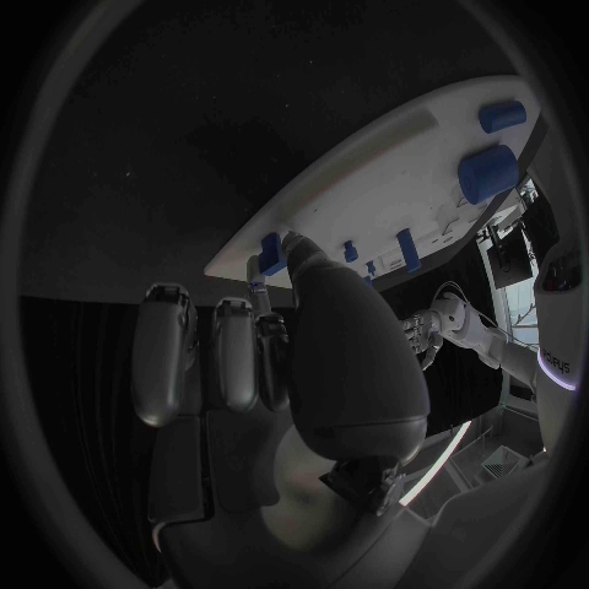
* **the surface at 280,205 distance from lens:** 0.111 m
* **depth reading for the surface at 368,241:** 0.163 m
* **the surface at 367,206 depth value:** 0.108 m
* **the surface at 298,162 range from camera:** 0.091 m
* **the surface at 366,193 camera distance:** 0.095 m
